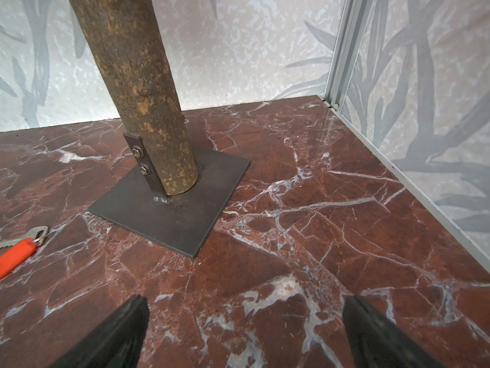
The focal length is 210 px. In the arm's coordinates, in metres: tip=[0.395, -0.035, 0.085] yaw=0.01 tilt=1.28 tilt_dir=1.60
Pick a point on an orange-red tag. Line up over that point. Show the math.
Orange-red tag: pixel (26, 249)
Spot straight below the gripper: (251, 346)
Offset right in the image ≈ -0.219 m
Offset up in the image ≈ 0.070 m
Image right, in the arm's axes = (cos(yaw), sin(yaw)) = (cos(0.01), sin(0.01)) = (1.000, 0.010)
Image up, in the arm's axes = (-sin(yaw), cos(yaw)) = (-0.010, 1.000)
Move = offset right × image right + offset up × image up = -0.219 × (1.000, 0.010) + 0.070 × (-0.010, 1.000) = (-0.220, 0.068) m
Target = tip + move = (0.395, -0.035) + (-0.220, 0.068) = (0.175, 0.033) m
Length of the move = √((-0.220)² + 0.068²) = 0.230 m
Lined up before moving (within 0.02 m)? 0.230 ≥ 0.02, so no
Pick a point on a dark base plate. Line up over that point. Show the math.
Dark base plate: pixel (177, 224)
Spot straight below the gripper: (251, 346)
Offset right in the image ≈ -0.077 m
Offset up in the image ≈ 0.098 m
Image right, in the arm's axes = (cos(yaw), sin(yaw)) = (cos(0.01), sin(0.01)) = (1.000, 0.010)
Image up, in the arm's axes = (-sin(yaw), cos(yaw)) = (-0.010, 1.000)
Move = offset right × image right + offset up × image up = -0.077 × (1.000, 0.010) + 0.098 × (-0.010, 1.000) = (-0.078, 0.097) m
Target = tip + move = (0.395, -0.035) + (-0.078, 0.097) = (0.317, 0.062) m
Length of the move = √((-0.078)² + 0.097²) = 0.124 m
Lined up before moving (within 0.02 m)? 0.124 ≥ 0.02, so no
